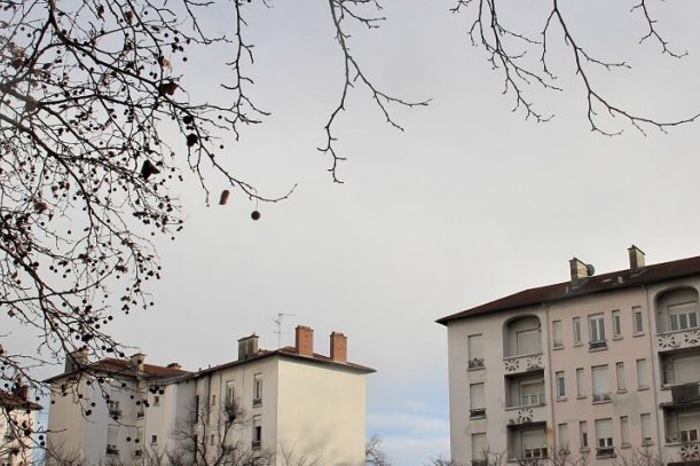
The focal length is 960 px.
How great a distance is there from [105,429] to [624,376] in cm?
4091

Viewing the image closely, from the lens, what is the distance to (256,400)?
69.2 metres

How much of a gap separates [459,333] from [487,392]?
16.1 feet

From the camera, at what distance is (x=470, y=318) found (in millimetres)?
64120

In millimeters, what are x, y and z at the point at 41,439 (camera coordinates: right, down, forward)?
(-2573, 1723, 7916)

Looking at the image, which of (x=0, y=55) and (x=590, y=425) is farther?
(x=590, y=425)

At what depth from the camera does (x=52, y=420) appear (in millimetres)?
73342

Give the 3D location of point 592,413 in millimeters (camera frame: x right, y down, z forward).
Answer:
(14488, 10804, 56585)

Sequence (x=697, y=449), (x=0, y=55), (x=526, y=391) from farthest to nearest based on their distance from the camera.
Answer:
(x=526, y=391) → (x=697, y=449) → (x=0, y=55)

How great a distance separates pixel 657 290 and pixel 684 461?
1036 centimetres

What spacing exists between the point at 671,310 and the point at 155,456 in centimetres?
3522

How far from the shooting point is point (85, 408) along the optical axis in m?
8.16

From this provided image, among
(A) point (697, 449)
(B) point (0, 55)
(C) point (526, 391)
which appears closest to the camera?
(B) point (0, 55)

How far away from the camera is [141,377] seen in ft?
25.6

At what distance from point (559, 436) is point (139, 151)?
53266 mm

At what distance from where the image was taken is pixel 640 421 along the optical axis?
54330mm

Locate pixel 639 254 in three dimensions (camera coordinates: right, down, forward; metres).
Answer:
(18.92, 1.44, 62.36)

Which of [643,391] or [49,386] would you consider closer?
[49,386]

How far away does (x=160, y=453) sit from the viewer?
69573 mm

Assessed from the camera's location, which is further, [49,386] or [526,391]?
[526,391]

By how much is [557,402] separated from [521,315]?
6463 mm

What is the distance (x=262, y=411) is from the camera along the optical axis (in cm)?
6827

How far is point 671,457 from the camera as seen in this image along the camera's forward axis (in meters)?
52.3
